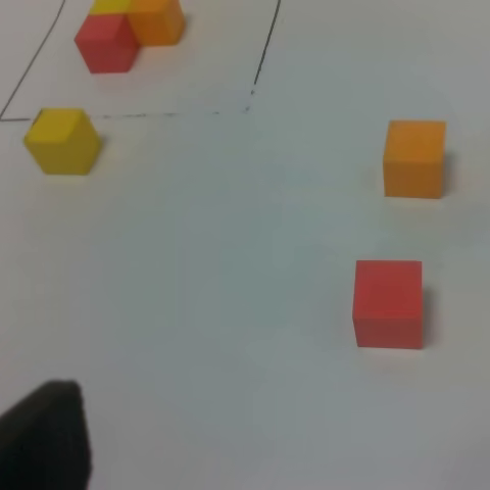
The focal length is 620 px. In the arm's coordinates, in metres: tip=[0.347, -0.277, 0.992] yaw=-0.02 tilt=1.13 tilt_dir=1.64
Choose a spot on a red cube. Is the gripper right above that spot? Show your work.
Red cube: pixel (388, 302)
Spot straight below the gripper: below the picture
Gap right in the picture ≈ 0.031 m
Gap up in the picture ≈ 0.159 m
Picture right, in the arm's axes = (cos(yaw), sin(yaw)) = (cos(-0.02), sin(-0.02)) = (1.000, -0.020)
Picture up, in the arm's axes = (-sin(yaw), cos(yaw)) = (0.020, 1.000)
Move = gap right × picture right + gap up × picture up = 0.031 × (1.000, -0.020) + 0.159 × (0.020, 1.000) = (0.034, 0.158) m
Target = tip + move = (0.347, -0.277) + (0.034, 0.158) = (0.381, -0.119) m
Length of the move = √(0.034² + 0.158²) = 0.162 m
Lined up (within 0.02 m)? 0.162 ≥ 0.02, so no
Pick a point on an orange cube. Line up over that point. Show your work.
Orange cube: pixel (415, 157)
Spot straight below the gripper: below the picture
Gap right in the picture ≈ 0.063 m
Gap up in the picture ≈ 0.270 m
Picture right, in the arm's axes = (cos(yaw), sin(yaw)) = (cos(-0.02), sin(-0.02)) = (1.000, -0.020)
Picture up, in the arm's axes = (-sin(yaw), cos(yaw)) = (0.020, 1.000)
Move = gap right × picture right + gap up × picture up = 0.063 × (1.000, -0.020) + 0.270 × (0.020, 1.000) = (0.068, 0.269) m
Target = tip + move = (0.347, -0.277) + (0.068, 0.269) = (0.415, -0.008) m
Length of the move = √(0.068² + 0.269²) = 0.277 m
Already lined up (within 0.02 m)? 0.277 ≥ 0.02, so no
